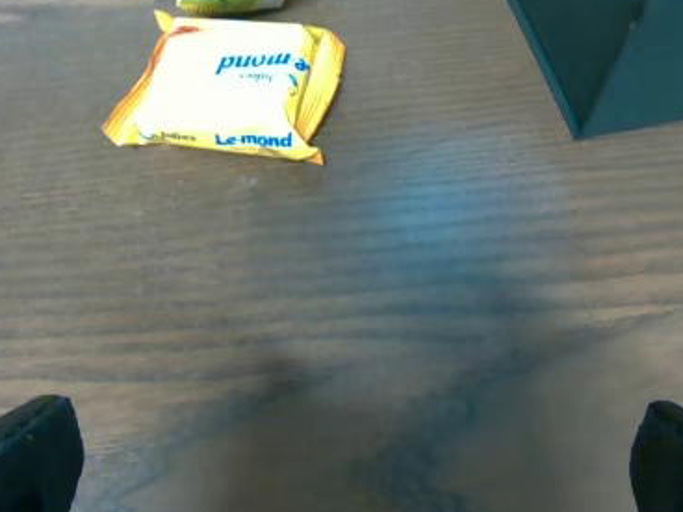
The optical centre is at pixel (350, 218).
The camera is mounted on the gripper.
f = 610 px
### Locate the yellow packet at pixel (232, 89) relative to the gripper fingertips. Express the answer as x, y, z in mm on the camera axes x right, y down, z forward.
(-42, -79, 121)

